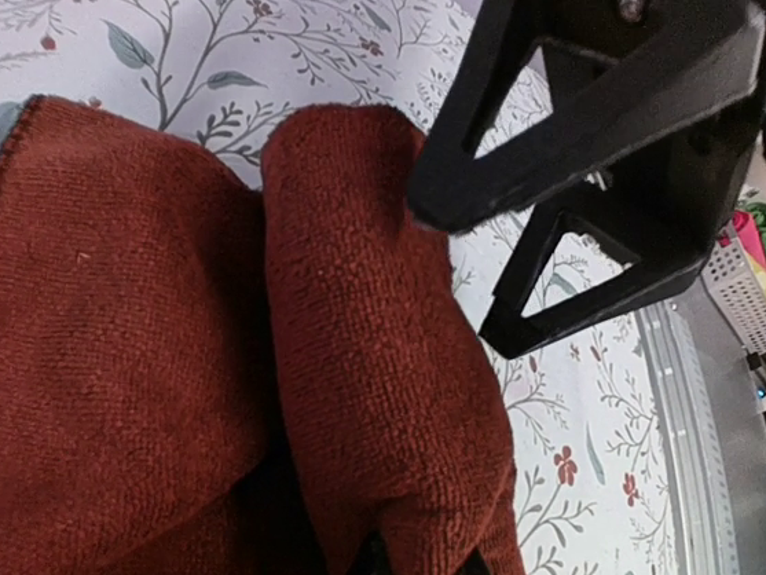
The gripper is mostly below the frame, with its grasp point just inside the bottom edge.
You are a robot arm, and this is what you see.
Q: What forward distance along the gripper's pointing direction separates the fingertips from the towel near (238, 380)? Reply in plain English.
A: The towel near (238, 380) lies ahead of the gripper tips, along the gripper axis, by 17 millimetres.
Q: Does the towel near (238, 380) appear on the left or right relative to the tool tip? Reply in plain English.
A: Relative to the end effector, the towel near (238, 380) falls on the left.
